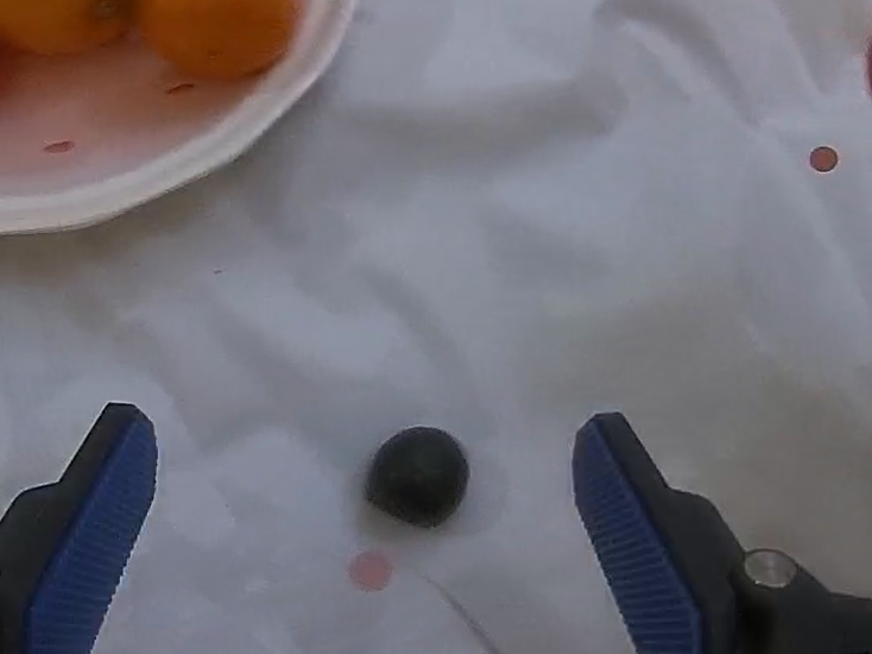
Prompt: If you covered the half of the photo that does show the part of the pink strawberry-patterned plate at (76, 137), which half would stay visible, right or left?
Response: right

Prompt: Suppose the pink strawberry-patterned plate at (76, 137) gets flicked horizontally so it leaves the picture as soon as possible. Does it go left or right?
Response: left

